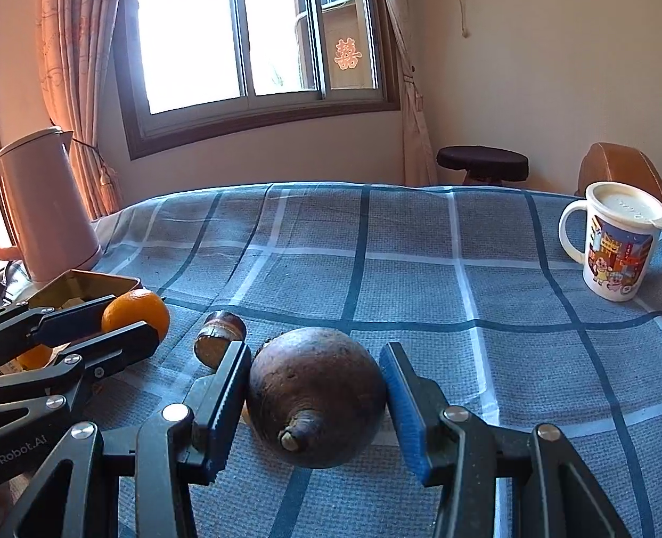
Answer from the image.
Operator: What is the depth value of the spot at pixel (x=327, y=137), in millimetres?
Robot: 1708mm.
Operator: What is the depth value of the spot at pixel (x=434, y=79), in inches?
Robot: 82.3in.
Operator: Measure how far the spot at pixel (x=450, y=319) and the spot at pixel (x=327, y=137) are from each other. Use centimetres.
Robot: 165.1cm.
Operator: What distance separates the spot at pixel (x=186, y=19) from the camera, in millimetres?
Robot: 1003mm.
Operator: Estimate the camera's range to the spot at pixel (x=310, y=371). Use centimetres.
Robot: 9.3cm.
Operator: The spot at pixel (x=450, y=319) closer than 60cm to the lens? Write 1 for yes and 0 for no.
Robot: 1
